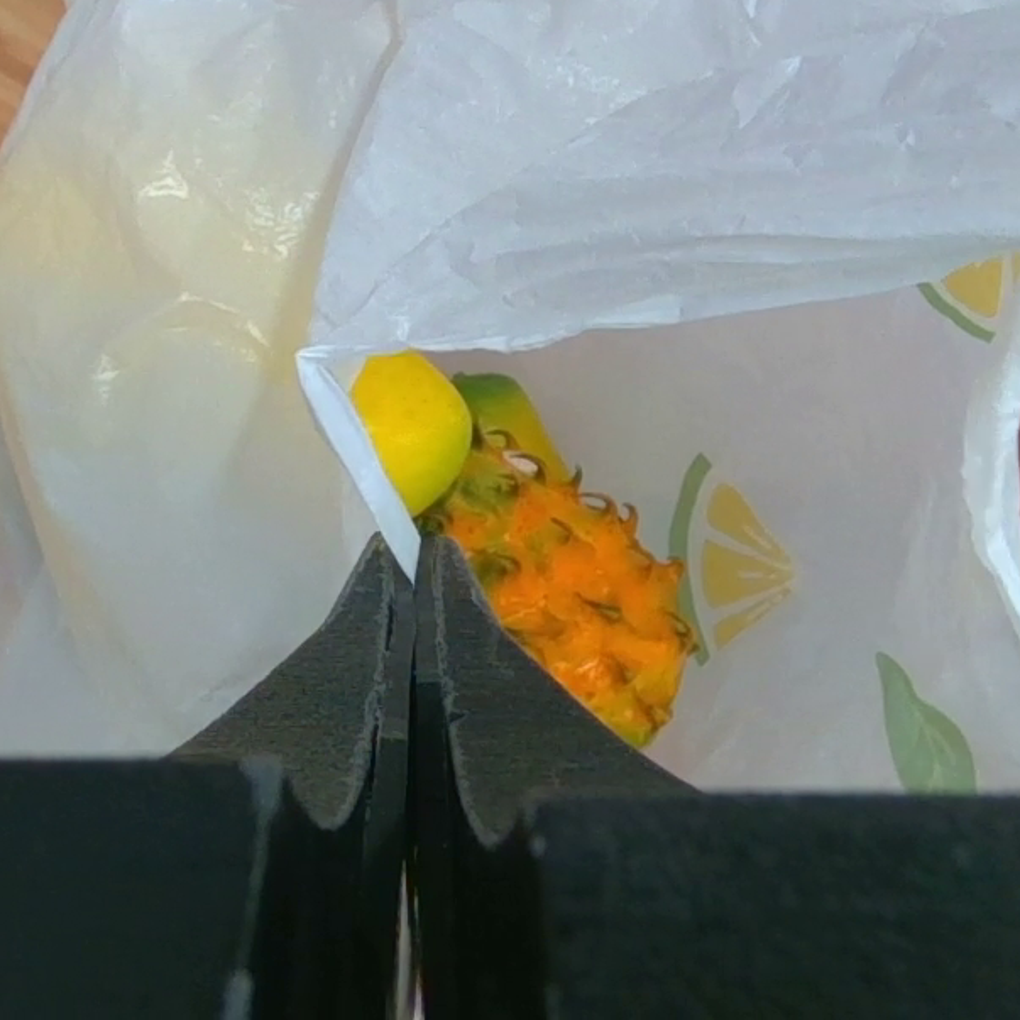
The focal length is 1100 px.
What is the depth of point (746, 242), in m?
0.146
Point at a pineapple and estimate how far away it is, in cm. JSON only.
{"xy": [582, 591], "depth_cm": 28.3}
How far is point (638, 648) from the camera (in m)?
0.284
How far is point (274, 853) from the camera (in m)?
0.036
